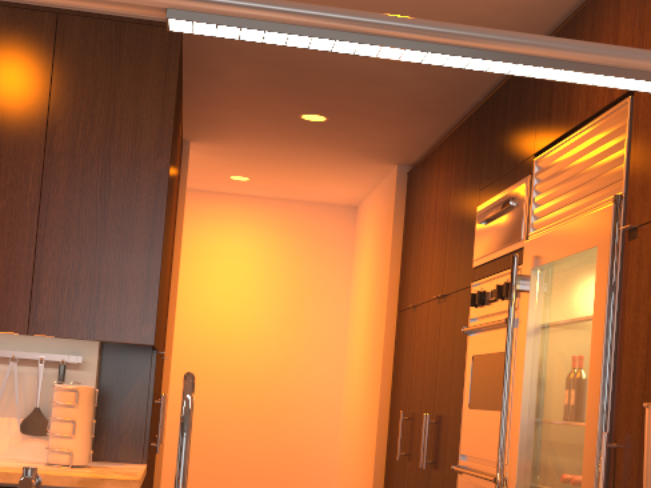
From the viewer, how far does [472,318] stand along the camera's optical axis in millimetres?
4812

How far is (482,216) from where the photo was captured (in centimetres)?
472

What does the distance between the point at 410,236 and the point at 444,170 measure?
83 cm

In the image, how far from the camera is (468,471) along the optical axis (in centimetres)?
448

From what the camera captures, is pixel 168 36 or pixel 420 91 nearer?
pixel 168 36

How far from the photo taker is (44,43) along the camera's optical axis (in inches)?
173

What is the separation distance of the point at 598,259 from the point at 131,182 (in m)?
1.83

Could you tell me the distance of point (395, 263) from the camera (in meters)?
6.73

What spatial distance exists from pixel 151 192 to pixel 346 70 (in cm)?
108

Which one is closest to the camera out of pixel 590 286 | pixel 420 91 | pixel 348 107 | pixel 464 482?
pixel 590 286

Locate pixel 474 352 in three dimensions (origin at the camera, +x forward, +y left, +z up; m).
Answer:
(4.73, -0.60, -0.44)

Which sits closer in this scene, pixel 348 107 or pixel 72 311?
pixel 72 311

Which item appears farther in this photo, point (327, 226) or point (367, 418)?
point (327, 226)

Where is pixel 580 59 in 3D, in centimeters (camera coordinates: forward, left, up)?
(206, -44, 32)

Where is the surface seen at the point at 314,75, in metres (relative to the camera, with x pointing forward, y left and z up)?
(5.10, 0.04, 0.71)

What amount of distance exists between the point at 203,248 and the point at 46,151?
3888 millimetres

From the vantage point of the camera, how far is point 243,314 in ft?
26.9

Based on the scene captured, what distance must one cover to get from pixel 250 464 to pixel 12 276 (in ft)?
13.4

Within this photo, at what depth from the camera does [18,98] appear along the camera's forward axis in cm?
436

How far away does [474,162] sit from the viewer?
5.13 m

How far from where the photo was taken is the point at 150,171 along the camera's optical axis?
438cm

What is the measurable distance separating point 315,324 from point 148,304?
156 inches

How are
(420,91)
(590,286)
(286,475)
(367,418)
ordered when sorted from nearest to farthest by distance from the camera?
1. (590,286)
2. (420,91)
3. (367,418)
4. (286,475)
